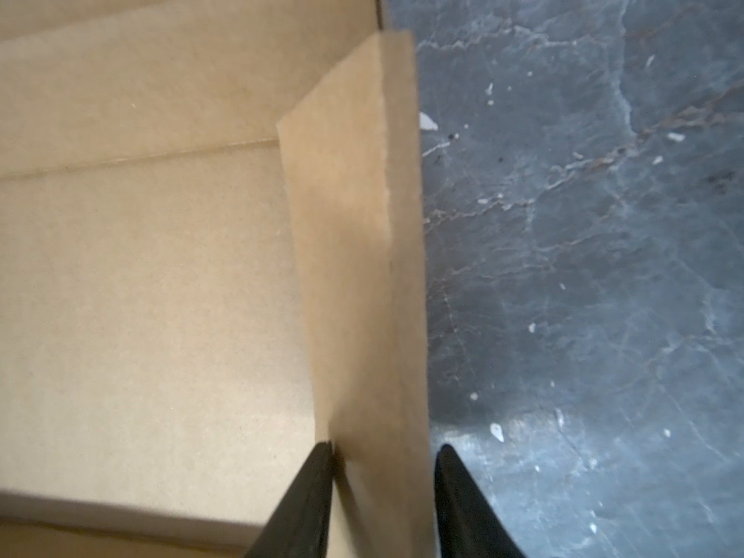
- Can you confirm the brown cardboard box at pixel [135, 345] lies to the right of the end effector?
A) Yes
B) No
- B)
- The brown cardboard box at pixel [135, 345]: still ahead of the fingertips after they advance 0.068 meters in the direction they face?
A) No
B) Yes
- A)
